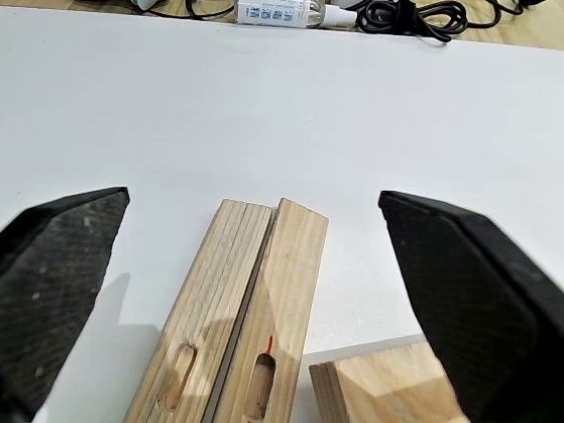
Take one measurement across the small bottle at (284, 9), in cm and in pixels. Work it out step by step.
Physical span ≈ 13.9 cm
Opposite edges: (235, 4), (355, 18)
Apparent span = √((355 − 235)² + (18 − 4)²) = 121 px
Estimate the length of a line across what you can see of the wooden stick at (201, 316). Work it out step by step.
Physical span ≈ 3.5 cm
Opposite edges: (174, 305), (231, 329)
Apparent span = √((231 − 174)² + (329 − 305)²) = 62 px
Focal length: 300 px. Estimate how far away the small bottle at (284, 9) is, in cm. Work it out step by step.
Depth = focal length × physical span / apparent span = 300 × 13.9 / 121 = 34.5 cm
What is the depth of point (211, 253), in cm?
19.2
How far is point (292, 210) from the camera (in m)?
0.207
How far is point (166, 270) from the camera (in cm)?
20.7
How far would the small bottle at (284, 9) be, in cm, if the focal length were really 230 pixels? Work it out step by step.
Depth = focal length × physical span / apparent span = 230 × 13.9 / 121 = 26.4 cm
